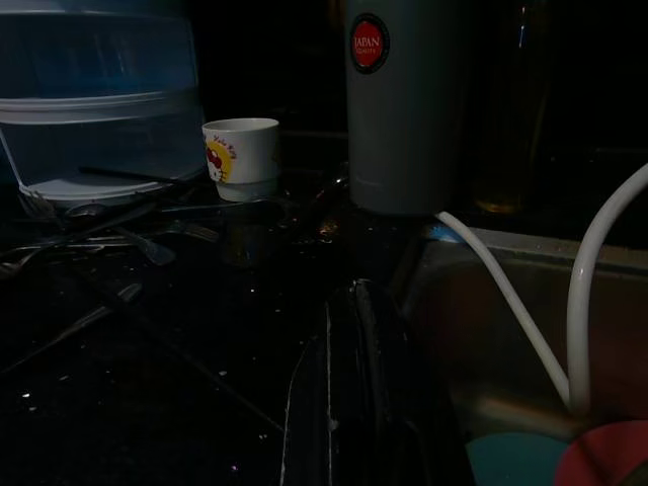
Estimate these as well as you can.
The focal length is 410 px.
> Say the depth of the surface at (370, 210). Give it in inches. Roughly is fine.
17 inches
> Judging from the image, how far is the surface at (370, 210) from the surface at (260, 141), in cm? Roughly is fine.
14 centimetres
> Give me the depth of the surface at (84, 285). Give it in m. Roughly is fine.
0.32 metres
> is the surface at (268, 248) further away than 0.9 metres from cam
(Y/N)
N
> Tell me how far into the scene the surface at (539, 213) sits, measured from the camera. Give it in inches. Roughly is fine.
17 inches
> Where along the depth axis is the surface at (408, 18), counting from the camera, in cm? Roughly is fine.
34 centimetres
